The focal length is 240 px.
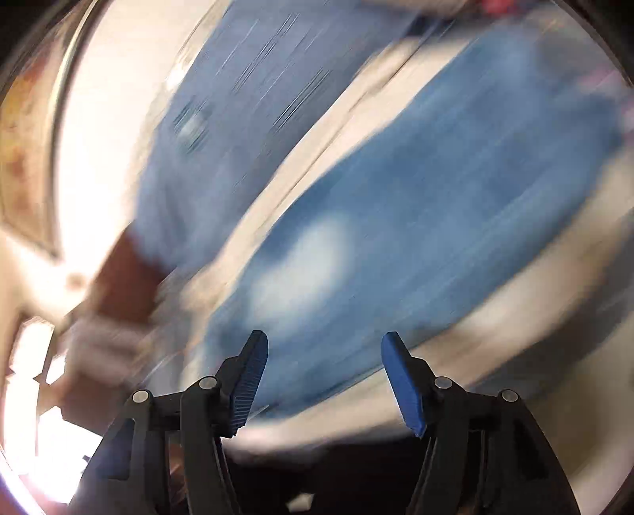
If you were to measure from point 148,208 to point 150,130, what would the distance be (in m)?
0.325

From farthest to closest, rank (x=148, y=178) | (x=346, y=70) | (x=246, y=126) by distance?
(x=148, y=178)
(x=246, y=126)
(x=346, y=70)

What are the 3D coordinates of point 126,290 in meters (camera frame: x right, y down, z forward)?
(-0.721, 0.079, 0.705)

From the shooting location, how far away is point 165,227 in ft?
2.415

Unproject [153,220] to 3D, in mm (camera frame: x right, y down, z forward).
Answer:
(-610, -180, 734)

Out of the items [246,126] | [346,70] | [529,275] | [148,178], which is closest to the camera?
[529,275]

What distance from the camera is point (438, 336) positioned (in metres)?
0.156

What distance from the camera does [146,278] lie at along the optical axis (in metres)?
0.783

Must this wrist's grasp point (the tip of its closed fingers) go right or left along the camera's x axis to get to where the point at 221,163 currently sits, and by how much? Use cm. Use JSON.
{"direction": "left", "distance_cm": 26.2}

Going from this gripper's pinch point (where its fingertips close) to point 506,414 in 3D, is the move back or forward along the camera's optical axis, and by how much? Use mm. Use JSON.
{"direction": "back", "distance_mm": 77}

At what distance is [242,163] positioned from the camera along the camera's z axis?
560mm

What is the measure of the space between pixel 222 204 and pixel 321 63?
0.457 meters

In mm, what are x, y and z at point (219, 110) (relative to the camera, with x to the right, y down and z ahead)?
(-252, -400, 485)

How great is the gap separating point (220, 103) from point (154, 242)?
597 millimetres

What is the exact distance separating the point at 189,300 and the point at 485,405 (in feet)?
2.577

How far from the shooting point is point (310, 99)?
0.441 m

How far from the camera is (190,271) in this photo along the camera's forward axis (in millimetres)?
804

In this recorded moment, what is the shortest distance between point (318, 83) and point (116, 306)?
3.056ft

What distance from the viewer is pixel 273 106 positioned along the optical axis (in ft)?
1.519

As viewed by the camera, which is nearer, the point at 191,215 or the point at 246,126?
the point at 246,126

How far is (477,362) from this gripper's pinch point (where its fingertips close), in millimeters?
105

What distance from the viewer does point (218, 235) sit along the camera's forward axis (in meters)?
0.703

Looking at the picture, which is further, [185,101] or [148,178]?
[148,178]

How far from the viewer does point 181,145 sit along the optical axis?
0.556 m

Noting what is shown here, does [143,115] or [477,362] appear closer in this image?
[477,362]

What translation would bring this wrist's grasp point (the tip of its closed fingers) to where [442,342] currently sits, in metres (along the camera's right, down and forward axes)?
(0.085, 0.015, 0.022)

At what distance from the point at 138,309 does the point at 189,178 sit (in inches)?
19.86
